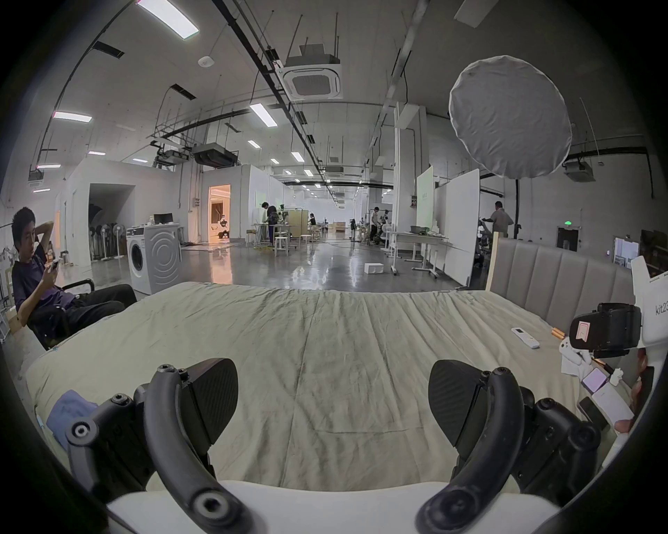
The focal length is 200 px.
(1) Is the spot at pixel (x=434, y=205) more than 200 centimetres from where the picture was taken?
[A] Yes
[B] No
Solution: A
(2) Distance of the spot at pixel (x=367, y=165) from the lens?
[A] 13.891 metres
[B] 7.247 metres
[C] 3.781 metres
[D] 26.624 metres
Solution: B
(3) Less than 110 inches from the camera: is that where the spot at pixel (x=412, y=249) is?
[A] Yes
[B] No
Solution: B
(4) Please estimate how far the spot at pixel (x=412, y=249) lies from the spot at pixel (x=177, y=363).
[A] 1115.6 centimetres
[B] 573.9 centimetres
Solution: B
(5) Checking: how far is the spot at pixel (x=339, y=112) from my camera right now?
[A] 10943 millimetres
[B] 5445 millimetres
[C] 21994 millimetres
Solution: B
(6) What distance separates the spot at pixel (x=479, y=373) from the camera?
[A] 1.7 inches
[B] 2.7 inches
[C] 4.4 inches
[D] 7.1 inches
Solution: B
